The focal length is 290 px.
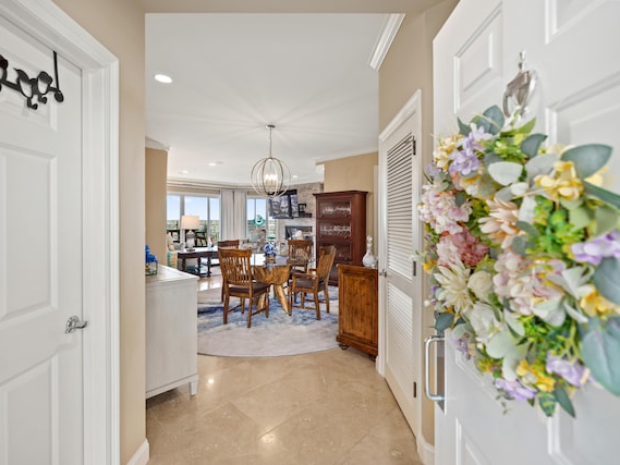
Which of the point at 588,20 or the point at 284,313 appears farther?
the point at 284,313

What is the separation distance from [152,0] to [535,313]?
2061mm

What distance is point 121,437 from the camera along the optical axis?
4.72 ft

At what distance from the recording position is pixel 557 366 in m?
0.42

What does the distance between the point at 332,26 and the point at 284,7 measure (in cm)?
53

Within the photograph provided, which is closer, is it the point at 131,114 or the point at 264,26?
the point at 131,114

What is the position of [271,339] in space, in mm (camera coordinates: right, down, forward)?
(-443, 1237, 3391)

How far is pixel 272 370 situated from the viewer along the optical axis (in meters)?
2.67

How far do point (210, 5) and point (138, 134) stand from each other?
0.79m

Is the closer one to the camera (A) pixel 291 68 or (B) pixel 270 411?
(B) pixel 270 411

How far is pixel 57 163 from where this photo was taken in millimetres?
1161

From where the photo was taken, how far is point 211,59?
2357mm

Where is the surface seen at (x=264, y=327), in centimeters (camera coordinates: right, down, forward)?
(-59, 123, 379)

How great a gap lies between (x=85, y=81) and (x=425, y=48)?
5.53 feet

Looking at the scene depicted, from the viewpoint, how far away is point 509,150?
49 centimetres

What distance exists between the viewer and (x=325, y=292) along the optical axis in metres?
4.30

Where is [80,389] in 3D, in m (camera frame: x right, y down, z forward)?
(-1.02, 0.70, 1.29)

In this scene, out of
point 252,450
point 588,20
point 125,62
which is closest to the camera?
point 588,20

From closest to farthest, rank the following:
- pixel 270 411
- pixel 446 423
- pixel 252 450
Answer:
pixel 446 423
pixel 252 450
pixel 270 411

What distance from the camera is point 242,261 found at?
12.7ft

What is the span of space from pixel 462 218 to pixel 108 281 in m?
1.44

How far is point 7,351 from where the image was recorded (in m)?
0.96

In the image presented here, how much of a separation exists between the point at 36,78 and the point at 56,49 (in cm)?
17
